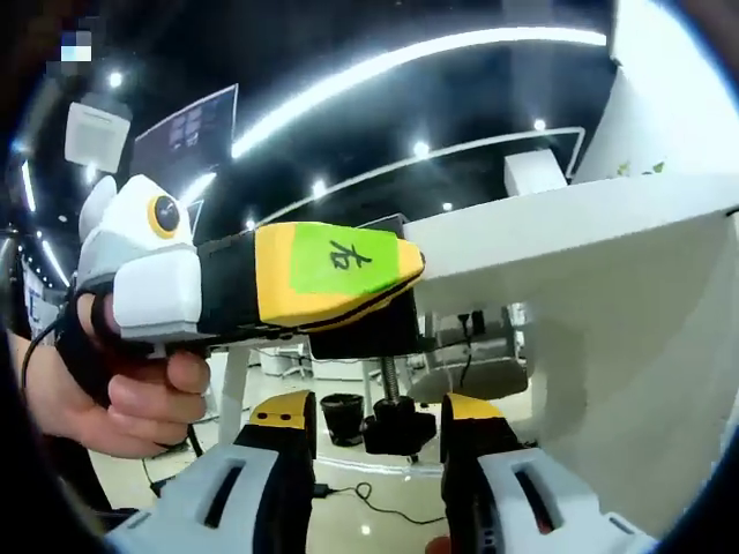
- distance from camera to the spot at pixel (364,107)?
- 228.0 cm
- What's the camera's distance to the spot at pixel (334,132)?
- 259.4 cm
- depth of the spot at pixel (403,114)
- 242.3 cm
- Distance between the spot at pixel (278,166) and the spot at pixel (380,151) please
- 145.3 cm
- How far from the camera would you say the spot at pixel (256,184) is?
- 323.2 cm
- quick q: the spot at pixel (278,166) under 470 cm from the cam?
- Yep
